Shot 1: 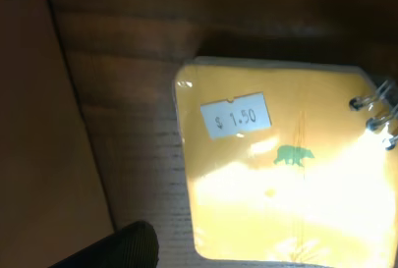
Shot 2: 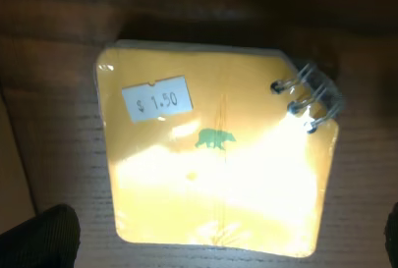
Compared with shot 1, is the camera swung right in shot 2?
yes
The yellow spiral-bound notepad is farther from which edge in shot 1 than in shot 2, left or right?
left
